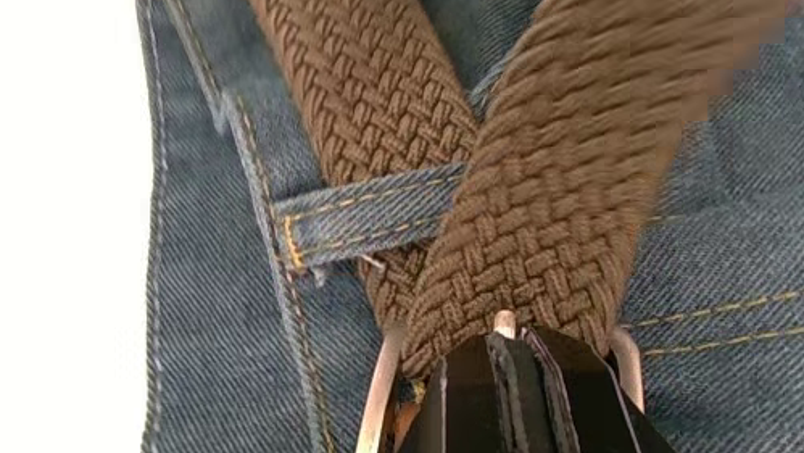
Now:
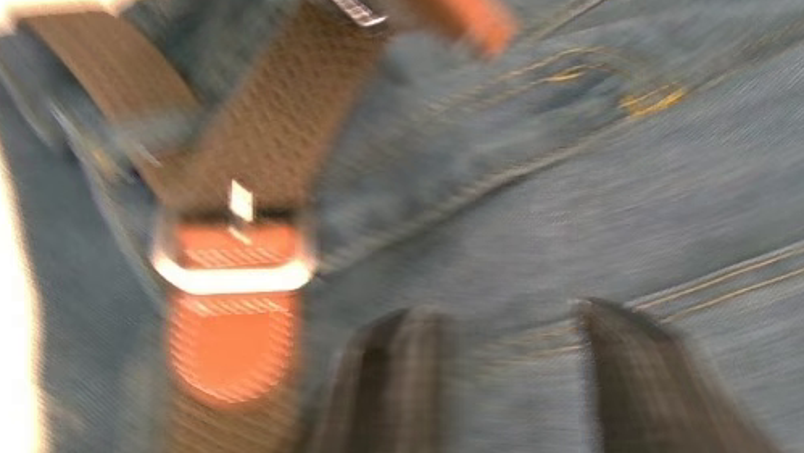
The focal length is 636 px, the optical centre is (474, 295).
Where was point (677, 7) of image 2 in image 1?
out of view
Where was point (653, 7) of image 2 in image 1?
out of view
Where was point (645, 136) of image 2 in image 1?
out of view
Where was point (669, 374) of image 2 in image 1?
on the gripper
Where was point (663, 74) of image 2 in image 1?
out of view
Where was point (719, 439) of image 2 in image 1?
on the gripper
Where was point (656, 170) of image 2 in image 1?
out of view
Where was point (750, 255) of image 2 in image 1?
out of view
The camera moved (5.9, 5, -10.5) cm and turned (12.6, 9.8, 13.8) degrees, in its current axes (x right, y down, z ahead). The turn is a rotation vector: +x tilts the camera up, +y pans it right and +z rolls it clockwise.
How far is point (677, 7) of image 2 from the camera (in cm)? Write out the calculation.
Same point in image 1: out of view, so can't triangulate
Depth by eye ~ 23.6 cm
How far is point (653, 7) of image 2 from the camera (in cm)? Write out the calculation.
Same point in image 1: out of view, so can't triangulate
Depth by eye ~ 23.9 cm
